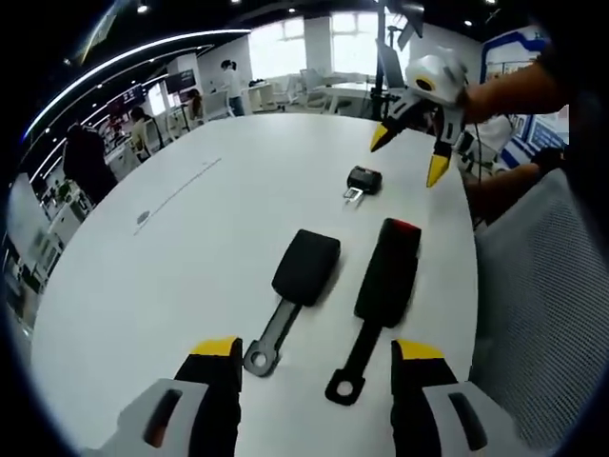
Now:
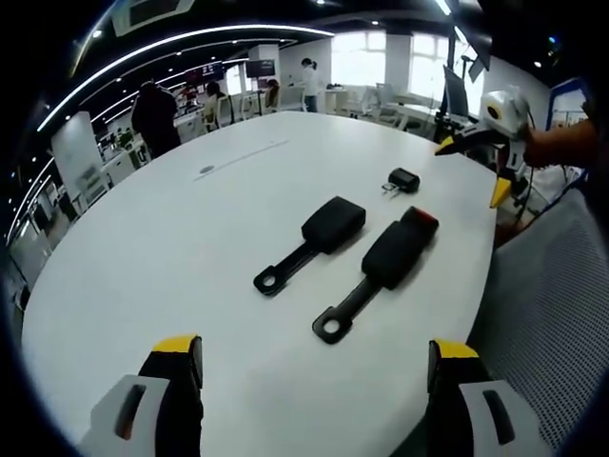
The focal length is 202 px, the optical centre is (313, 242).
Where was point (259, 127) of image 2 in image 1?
[188, 147]
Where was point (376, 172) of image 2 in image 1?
[327, 173]
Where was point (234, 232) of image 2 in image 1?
[195, 304]
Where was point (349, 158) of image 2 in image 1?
[295, 165]
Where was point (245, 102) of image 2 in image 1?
[170, 119]
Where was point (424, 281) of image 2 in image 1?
[421, 300]
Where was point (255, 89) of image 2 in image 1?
[178, 103]
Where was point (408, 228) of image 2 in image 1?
[392, 249]
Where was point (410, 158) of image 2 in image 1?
[361, 149]
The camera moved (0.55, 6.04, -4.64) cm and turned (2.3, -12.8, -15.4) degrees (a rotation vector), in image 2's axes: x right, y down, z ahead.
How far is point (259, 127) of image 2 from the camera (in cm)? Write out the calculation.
Match in image 1: (188, 147)
Lens distortion: too large to triangulate
Depth ≈ 66.9 cm
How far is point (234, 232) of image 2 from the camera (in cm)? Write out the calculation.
Match in image 1: (195, 304)
Lens distortion: too large to triangulate
Depth ≈ 26.8 cm
